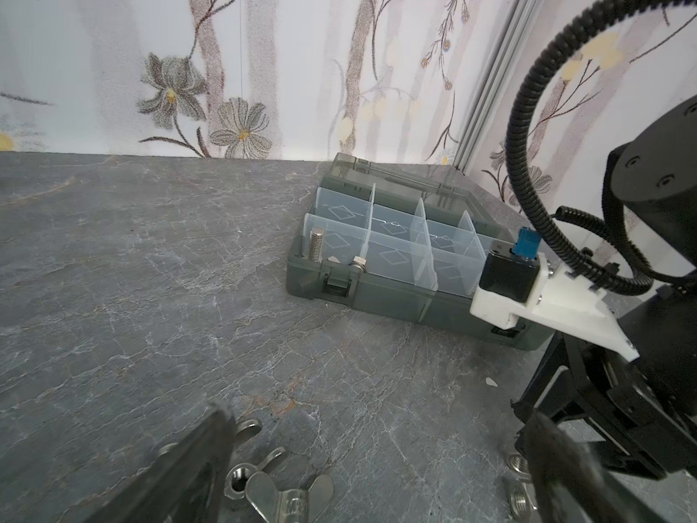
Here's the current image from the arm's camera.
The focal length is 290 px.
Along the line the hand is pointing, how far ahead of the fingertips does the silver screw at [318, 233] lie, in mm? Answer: 218 millimeters
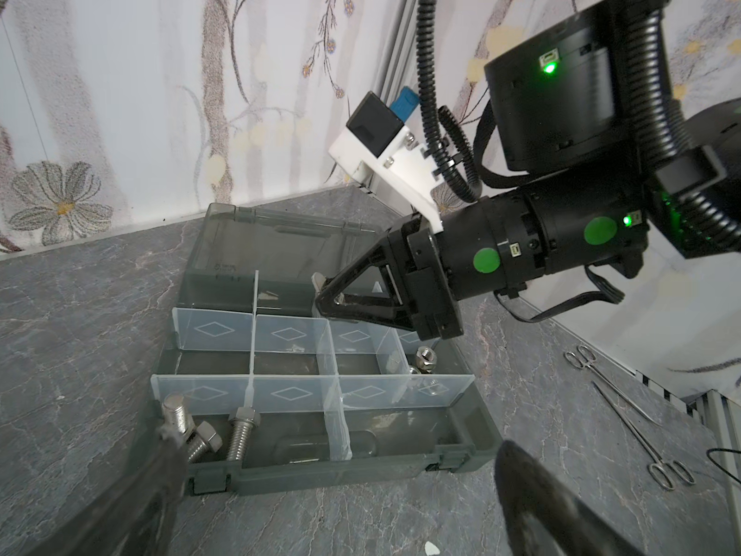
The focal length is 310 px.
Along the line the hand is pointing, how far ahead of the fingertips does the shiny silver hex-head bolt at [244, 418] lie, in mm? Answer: 113 millimeters
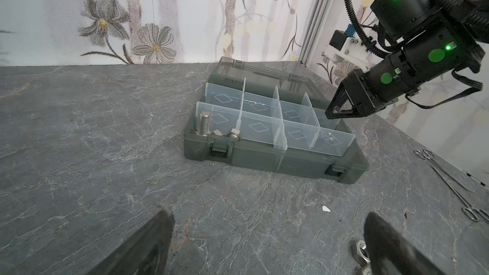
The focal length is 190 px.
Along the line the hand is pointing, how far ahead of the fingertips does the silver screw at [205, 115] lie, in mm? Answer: 195 millimeters
